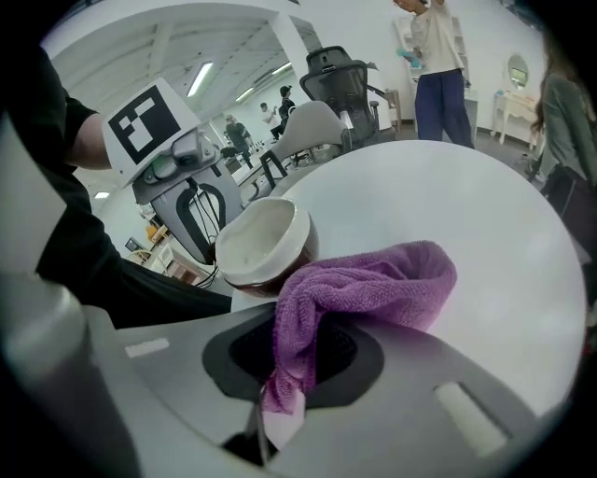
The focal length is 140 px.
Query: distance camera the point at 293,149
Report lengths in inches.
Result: ~32.6 inches.
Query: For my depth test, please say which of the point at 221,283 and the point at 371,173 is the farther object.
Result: The point at 221,283.
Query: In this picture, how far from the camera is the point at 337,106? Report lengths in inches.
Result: ~34.9 inches.
